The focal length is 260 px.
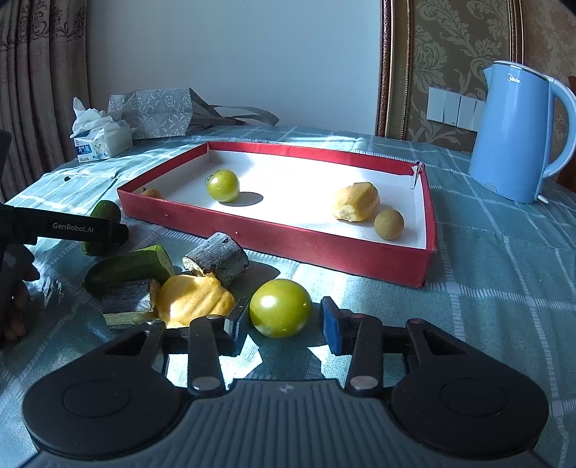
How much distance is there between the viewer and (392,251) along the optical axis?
0.17 m

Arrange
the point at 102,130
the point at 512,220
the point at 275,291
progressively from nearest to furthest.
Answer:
the point at 275,291, the point at 512,220, the point at 102,130

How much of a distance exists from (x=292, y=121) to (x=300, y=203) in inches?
21.95

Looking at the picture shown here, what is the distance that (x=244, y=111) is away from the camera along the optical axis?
61.1cm

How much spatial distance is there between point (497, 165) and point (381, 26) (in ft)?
1.43

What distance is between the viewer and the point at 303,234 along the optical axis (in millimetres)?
188

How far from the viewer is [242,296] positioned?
0.18m

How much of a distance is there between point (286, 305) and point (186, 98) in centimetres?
57.6

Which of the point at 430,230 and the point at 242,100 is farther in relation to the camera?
the point at 242,100

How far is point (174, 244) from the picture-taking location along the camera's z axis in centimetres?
23.5

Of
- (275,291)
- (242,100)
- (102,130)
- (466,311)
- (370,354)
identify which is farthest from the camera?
(242,100)

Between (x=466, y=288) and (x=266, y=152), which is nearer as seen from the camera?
(x=466, y=288)

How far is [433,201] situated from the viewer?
1.000ft

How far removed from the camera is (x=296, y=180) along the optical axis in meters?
0.33

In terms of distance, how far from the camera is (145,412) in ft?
0.14

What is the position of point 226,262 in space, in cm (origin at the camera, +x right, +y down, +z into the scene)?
(-3.9, 1.5, 17.5)

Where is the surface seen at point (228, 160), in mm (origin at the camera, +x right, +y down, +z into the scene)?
(-86, -119, 392)

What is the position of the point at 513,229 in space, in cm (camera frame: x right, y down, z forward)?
(29.0, -1.3, 25.3)

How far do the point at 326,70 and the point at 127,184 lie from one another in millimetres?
618

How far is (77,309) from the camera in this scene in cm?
15.9

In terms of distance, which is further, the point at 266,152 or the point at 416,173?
the point at 266,152

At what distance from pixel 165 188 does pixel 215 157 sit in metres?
0.11

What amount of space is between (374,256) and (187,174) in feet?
0.96
